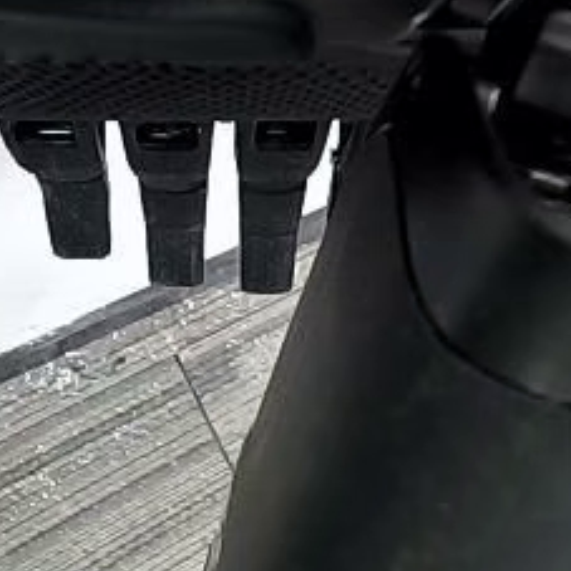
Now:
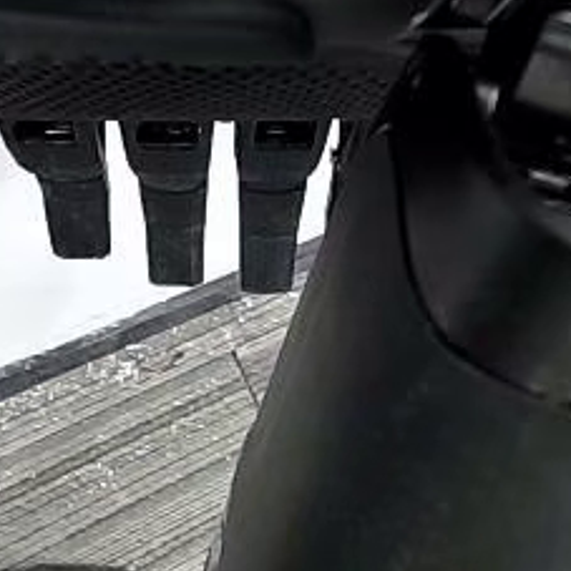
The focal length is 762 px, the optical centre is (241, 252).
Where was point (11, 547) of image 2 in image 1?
out of view
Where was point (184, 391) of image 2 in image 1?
[127, 396]
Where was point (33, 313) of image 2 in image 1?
out of view
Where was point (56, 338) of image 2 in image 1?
out of view
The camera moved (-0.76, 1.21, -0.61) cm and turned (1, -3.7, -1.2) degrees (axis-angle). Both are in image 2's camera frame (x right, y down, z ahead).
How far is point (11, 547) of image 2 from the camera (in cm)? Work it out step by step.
Match in image 1: out of view, so can't triangulate
Depth ≈ 55.5 cm
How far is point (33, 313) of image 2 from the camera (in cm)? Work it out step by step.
Match in image 1: out of view, so can't triangulate
Depth ≈ 50.8 cm
